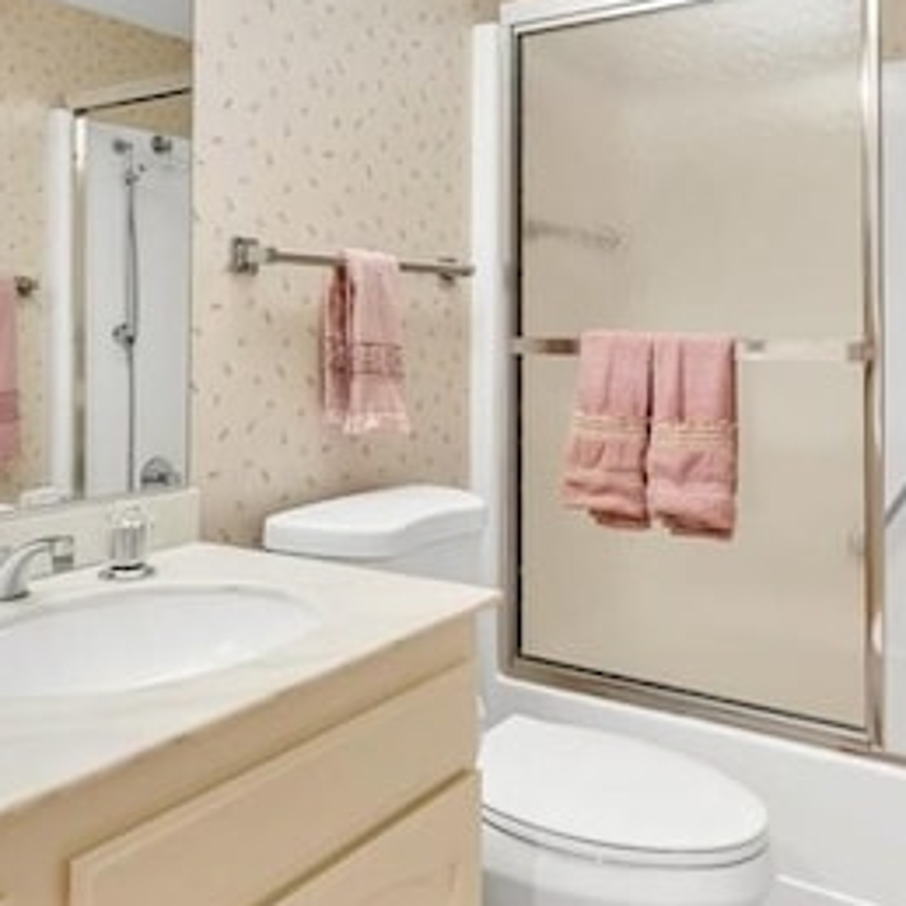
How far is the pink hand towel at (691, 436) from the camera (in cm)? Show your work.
Edge pixels: (692, 335), (692, 536)
True size ≈ 36.6 cm
Apparent size = 536 - 335 = 201 px
Focal length ≈ 1000 px
Distance = focal length * true size / apparent size = 1000 * 36.6 / 201 = 182.1 cm
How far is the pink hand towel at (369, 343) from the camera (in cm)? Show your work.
Edge pixels: (356, 250), (365, 435)
True size ≈ 33.0 cm
Apparent size = sqrt((365 - 356)^2 + (435 - 250)^2) = 185 px
Distance = focal length * true size / apparent size = 1000 * 33.0 / 185 = 178.4 cm
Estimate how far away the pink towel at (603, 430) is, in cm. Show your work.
Edge pixels: (610, 331), (606, 526)
True size ≈ 37.2 cm
Apparent size = sqrt((610 - 606)^2 + (526 - 331)^2) = 195 px
Distance = focal length * true size / apparent size = 1000 * 37.2 / 195 = 190.8 cm
